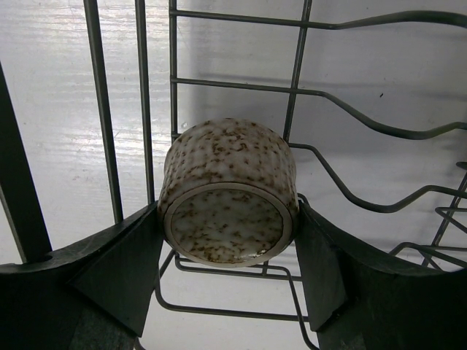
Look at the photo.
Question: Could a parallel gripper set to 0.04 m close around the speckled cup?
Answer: no

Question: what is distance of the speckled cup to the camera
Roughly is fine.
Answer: 0.11 m

